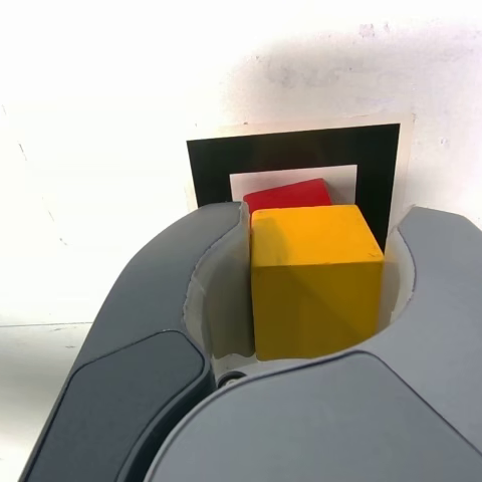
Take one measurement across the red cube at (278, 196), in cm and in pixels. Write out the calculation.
Real span ≈ 4.0 cm
Edges: (244, 201), (327, 191)
Span in pixels = sqrt((327 - 244)^2 + (201 - 191)^2) = 84 px
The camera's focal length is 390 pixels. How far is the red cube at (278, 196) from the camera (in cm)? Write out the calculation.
Distance from the camera = focal length * real span / span in pixels = 390 * 4.0 / 84 = 18.6 cm
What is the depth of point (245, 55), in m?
0.16
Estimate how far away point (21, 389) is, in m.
0.28
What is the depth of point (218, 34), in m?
0.16
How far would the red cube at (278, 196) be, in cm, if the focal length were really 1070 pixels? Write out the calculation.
Distance from the camera = focal length * real span / span in pixels = 1070 * 4.0 / 84 = 51.0 cm
